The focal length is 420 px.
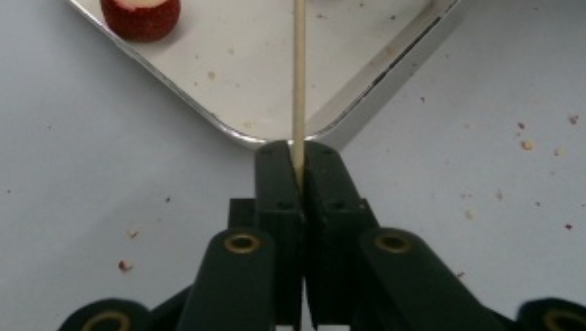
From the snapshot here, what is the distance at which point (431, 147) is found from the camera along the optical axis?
17.1 cm

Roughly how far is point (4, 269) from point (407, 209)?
135mm

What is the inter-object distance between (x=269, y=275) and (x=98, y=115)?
0.119 metres

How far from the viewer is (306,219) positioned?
86mm

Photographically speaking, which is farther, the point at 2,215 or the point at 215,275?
the point at 2,215

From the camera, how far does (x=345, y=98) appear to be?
0.565 ft

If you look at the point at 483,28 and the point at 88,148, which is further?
the point at 483,28

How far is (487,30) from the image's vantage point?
209 mm

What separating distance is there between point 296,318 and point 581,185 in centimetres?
14.5

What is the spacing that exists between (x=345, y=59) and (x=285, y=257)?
0.123 m

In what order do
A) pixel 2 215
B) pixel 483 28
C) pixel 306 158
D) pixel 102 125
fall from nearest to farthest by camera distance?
pixel 306 158
pixel 2 215
pixel 102 125
pixel 483 28

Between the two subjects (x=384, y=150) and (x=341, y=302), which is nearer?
(x=341, y=302)

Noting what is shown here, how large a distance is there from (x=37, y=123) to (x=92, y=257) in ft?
0.187

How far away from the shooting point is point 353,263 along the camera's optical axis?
3.00 inches

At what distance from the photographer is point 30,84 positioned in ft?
0.503

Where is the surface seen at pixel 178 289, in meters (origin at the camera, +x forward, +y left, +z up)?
(0.130, 0.036, -0.039)

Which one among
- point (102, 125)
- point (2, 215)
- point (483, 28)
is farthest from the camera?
point (483, 28)

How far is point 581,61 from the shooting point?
20.8cm

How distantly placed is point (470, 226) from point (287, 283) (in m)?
0.102

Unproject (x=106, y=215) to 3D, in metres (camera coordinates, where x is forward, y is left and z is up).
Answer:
(0.136, 0.063, -0.017)

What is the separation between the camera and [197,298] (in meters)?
0.057

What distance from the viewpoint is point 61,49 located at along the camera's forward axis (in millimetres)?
163

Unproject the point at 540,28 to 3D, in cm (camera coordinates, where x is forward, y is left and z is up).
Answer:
(21.5, -11.9, 6.7)
